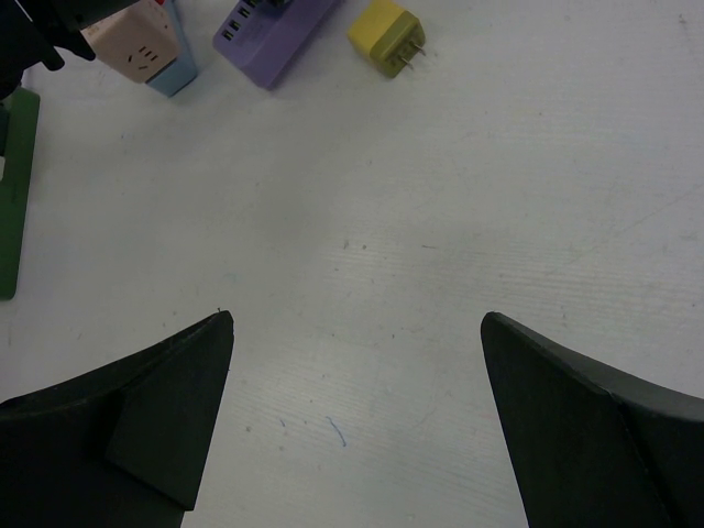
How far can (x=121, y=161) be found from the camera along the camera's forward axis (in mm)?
436

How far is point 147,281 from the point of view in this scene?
39.5cm

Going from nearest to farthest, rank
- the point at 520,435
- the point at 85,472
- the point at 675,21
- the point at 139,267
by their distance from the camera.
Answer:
the point at 85,472 < the point at 520,435 < the point at 675,21 < the point at 139,267

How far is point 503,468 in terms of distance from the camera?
10.22 inches

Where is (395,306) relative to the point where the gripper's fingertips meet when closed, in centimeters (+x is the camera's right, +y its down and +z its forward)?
(2.5, 0.7, 15.2)

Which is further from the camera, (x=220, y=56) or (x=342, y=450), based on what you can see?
(x=220, y=56)

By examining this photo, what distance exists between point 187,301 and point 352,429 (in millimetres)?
182

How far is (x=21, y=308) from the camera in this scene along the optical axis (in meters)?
0.459

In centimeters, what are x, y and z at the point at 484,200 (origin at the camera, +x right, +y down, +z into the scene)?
(8.3, -4.7, 28.9)

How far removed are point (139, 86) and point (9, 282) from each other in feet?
0.833

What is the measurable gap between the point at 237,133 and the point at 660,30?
319 mm

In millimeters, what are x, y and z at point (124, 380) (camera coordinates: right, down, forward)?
(-48, 22, 88)

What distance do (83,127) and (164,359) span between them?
0.484 meters

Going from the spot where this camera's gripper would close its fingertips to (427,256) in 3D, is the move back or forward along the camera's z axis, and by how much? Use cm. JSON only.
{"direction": "forward", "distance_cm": 14.9}

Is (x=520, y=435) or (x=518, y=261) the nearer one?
(x=520, y=435)

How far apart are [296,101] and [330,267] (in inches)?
5.83

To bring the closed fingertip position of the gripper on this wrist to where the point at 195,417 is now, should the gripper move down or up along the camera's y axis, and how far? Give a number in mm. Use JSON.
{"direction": "down", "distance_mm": 22}

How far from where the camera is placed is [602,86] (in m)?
0.272

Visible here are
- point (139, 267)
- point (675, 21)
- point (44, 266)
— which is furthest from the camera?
point (44, 266)

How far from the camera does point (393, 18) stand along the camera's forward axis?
0.308m

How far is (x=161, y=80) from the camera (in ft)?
1.313

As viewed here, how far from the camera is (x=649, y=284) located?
246 mm

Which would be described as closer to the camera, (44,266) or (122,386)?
(122,386)

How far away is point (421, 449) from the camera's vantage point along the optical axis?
279 millimetres

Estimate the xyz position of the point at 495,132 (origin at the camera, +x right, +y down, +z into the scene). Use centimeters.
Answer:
(9.2, -9.4, 29.4)

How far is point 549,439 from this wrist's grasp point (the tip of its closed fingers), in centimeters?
7.2
